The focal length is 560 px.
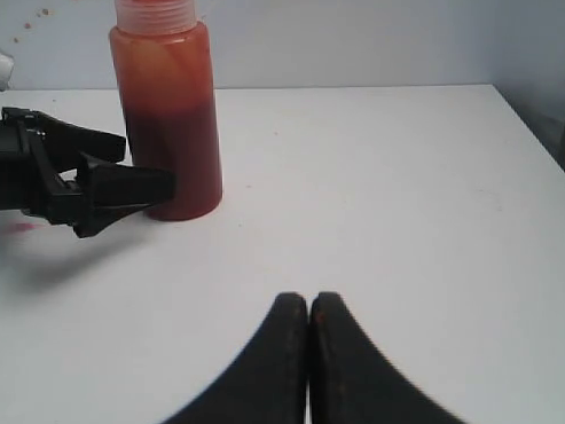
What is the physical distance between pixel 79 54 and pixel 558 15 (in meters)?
0.55

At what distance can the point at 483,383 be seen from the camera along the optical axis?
32.7cm

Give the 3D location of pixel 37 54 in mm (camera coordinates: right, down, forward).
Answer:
(-288, -186, 677)

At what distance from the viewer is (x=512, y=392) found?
1.053 ft

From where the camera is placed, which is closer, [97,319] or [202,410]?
[202,410]

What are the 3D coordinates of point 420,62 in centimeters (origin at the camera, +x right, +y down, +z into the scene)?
(16.7, -18.1, 68.0)

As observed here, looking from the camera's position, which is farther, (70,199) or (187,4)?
(187,4)

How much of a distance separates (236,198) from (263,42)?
258mm

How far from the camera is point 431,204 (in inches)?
18.98

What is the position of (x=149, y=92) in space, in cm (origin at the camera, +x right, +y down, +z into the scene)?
(-10.0, -9.1, 43.1)

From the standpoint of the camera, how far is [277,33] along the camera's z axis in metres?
0.66

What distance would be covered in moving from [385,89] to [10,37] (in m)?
0.44

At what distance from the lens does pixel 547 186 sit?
1.653 feet

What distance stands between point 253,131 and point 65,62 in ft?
0.84

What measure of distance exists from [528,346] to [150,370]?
231 millimetres

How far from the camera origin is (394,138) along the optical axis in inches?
23.07

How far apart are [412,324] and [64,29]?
1.727 ft

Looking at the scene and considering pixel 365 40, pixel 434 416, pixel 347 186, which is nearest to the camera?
pixel 434 416

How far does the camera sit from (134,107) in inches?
17.30

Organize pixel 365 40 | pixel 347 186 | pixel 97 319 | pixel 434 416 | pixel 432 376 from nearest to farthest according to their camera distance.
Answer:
pixel 434 416
pixel 432 376
pixel 97 319
pixel 347 186
pixel 365 40

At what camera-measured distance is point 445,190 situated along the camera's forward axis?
1.637ft

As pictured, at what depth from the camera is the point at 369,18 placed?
0.65m
